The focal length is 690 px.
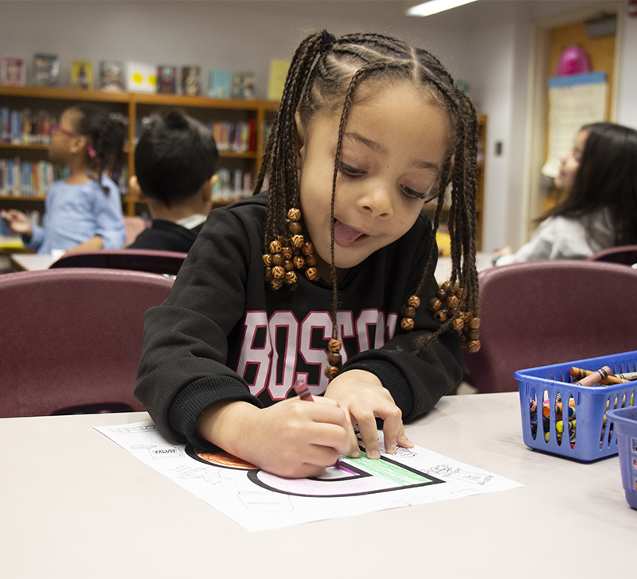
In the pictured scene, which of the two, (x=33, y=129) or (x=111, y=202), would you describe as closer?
(x=111, y=202)

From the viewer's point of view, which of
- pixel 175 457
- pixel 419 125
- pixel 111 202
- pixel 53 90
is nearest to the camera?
pixel 175 457

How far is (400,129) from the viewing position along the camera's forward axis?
2.60ft

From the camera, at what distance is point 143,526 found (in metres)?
0.48

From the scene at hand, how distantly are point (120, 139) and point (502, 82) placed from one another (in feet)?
11.9

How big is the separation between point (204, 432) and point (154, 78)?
18.2 feet

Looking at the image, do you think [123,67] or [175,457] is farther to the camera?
[123,67]

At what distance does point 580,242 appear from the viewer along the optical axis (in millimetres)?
2535

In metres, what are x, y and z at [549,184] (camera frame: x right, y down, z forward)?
(2.08, -0.94, 6.23)

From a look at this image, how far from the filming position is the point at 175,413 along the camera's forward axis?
2.21 feet

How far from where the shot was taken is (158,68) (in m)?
5.80

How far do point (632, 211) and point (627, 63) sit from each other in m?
3.34

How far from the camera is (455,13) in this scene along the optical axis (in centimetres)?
677

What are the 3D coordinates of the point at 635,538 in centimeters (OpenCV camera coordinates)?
(22, 18, 49)

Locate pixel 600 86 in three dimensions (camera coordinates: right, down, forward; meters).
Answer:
(2.26, -1.63, 5.54)

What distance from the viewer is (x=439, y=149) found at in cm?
83

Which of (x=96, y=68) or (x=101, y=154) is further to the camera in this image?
(x=96, y=68)

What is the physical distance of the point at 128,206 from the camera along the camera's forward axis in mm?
5820

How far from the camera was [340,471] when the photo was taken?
63 centimetres

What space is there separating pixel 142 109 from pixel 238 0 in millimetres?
1286

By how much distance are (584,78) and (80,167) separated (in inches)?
161

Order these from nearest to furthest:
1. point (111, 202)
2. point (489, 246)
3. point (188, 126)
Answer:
point (188, 126)
point (111, 202)
point (489, 246)

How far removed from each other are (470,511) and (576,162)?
2393 millimetres
